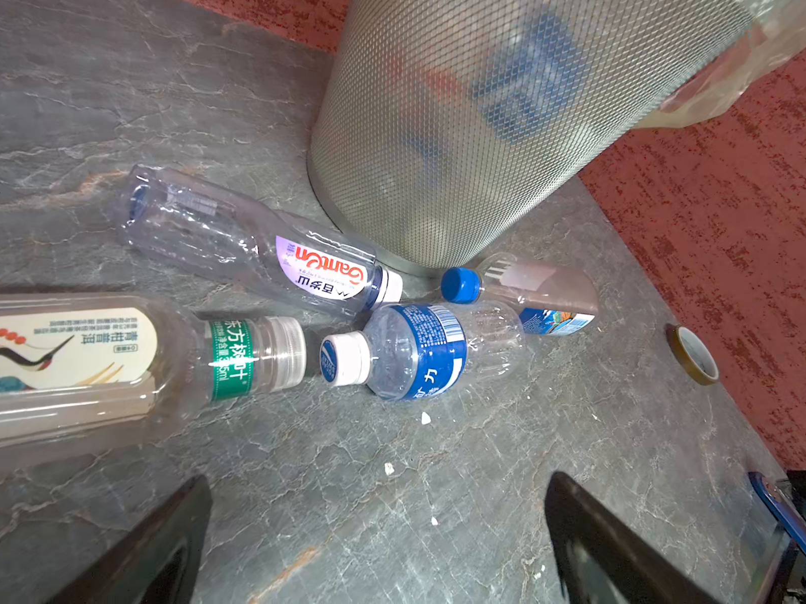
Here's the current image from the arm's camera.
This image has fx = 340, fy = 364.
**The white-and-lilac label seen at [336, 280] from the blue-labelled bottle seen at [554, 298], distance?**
About 220 millimeters

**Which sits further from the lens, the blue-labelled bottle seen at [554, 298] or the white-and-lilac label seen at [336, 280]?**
The blue-labelled bottle

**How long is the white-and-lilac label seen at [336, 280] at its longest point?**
About 58 millimeters

